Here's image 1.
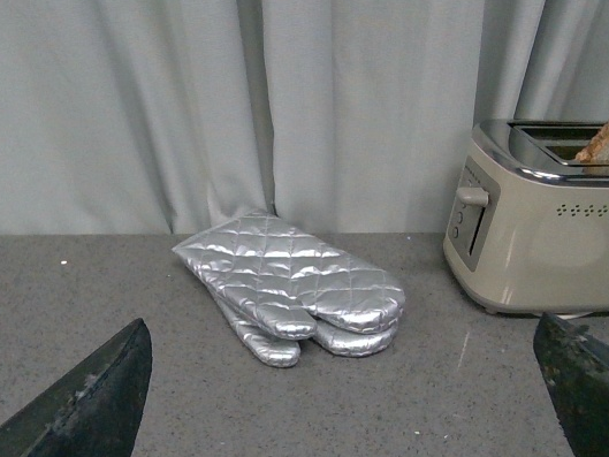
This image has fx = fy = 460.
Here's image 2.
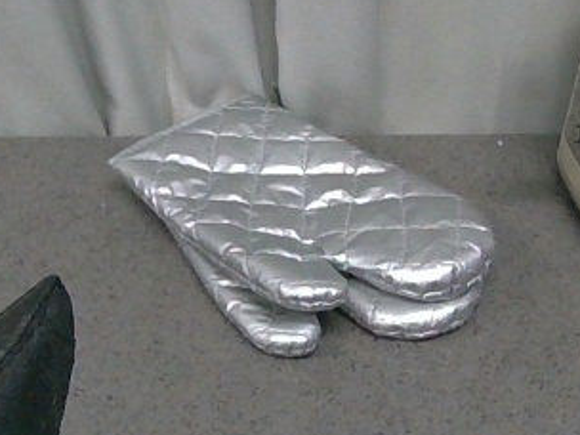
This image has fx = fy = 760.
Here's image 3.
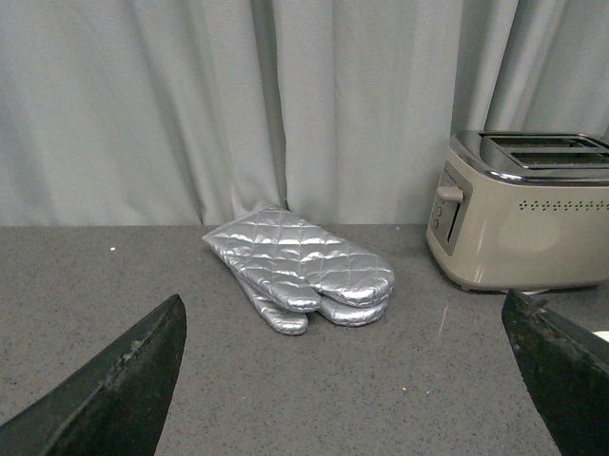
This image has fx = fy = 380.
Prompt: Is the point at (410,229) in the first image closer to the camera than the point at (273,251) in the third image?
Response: no

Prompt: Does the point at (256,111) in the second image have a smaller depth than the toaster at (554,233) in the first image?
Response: no

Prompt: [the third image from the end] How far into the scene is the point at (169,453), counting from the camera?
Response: 37.1cm

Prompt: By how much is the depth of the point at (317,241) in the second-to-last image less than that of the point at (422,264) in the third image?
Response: 7.7cm

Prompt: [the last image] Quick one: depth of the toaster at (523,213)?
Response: 45.2cm

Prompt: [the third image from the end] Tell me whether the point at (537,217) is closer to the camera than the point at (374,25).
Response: yes

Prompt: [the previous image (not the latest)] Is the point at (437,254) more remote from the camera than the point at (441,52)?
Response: no

